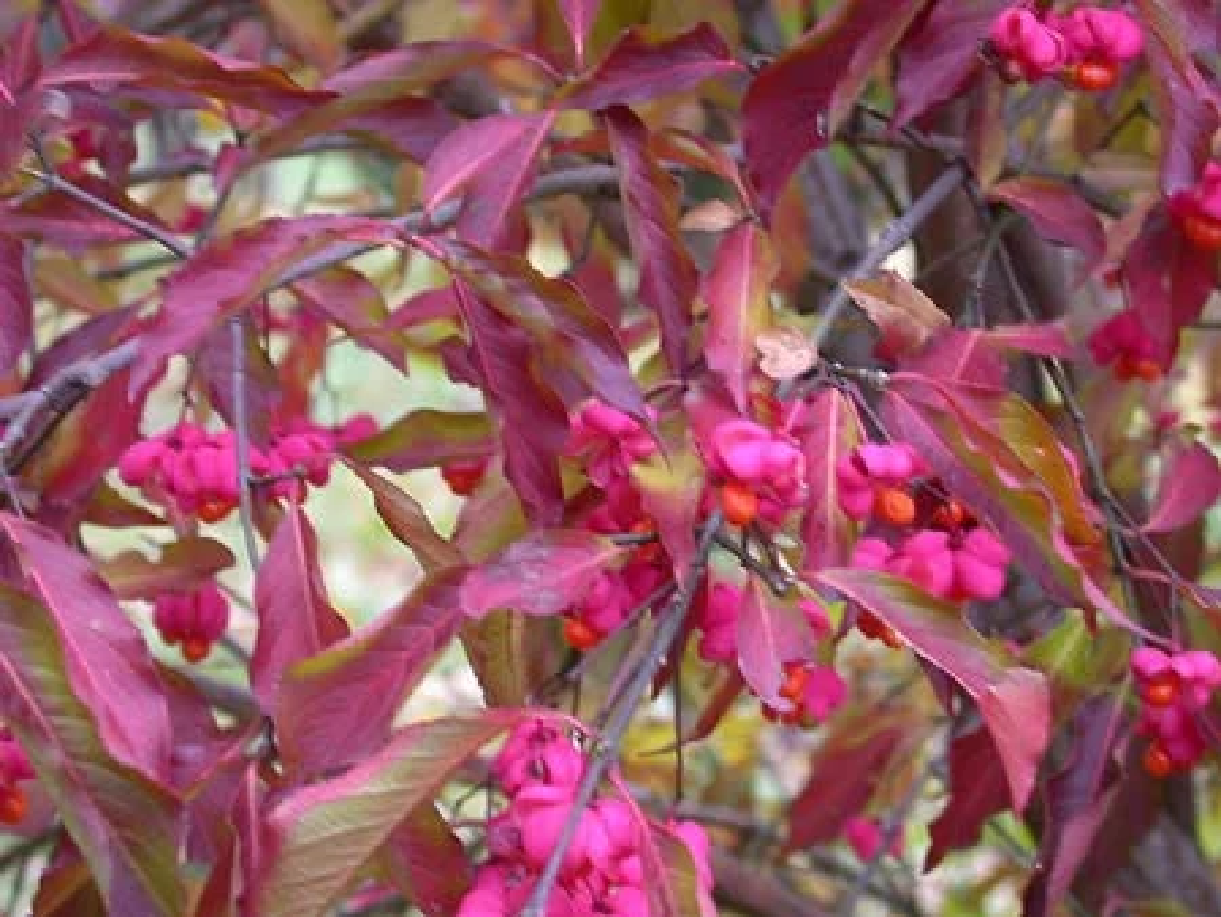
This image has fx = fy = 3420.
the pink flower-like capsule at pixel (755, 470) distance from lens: 0.48 m
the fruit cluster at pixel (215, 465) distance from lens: 0.55 m
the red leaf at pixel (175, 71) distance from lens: 0.54 m
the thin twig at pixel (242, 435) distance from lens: 0.54 m
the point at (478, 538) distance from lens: 0.54 m
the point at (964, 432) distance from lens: 0.50 m
